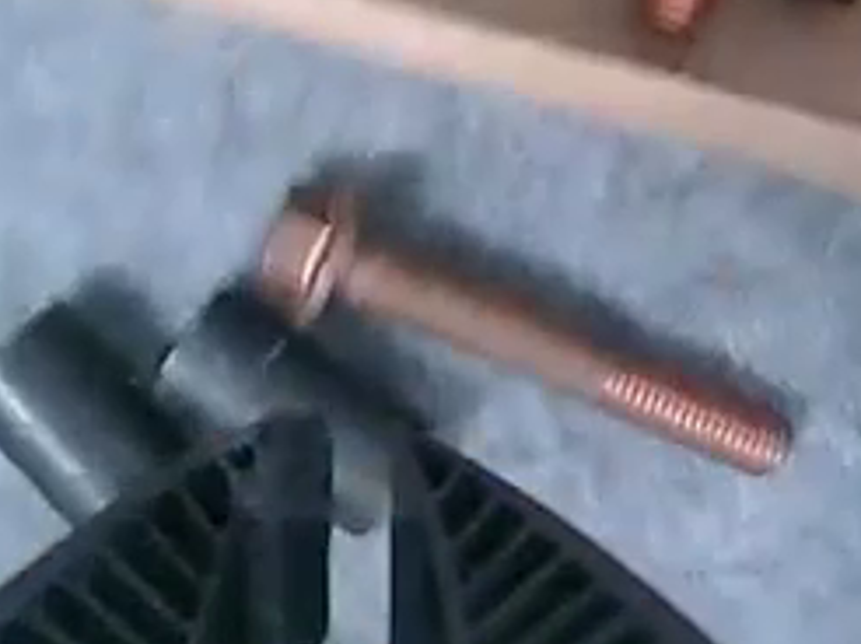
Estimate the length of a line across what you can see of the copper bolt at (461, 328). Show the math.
True span ≈ 7.1 cm
Opposite edges: (270, 231), (738, 468)
Apparent span = sqrt((738 - 270)^2 + (468 - 231)^2) = 525 px
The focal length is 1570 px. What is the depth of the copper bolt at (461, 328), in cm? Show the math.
Distance = focal length * true span / apparent span = 1570 * 7.1 / 525 = 21.2 cm
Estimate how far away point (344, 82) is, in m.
0.209
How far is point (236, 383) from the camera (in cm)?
19.8
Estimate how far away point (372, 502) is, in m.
0.203
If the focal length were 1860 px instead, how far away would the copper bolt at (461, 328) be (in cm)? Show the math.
Distance = focal length * true span / apparent span = 1860 * 7.1 / 525 = 25.2 cm
